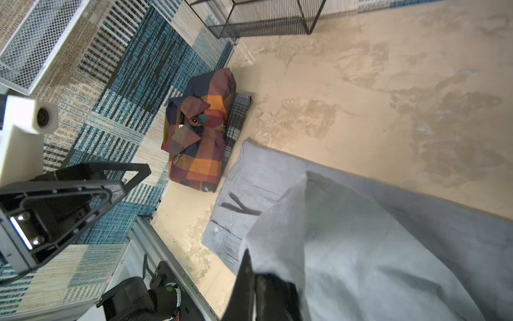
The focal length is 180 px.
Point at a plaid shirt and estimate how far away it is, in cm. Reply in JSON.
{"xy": [193, 143], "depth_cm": 45.3}
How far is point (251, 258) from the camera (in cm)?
8.4
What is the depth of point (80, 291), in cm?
56.8
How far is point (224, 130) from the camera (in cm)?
45.8
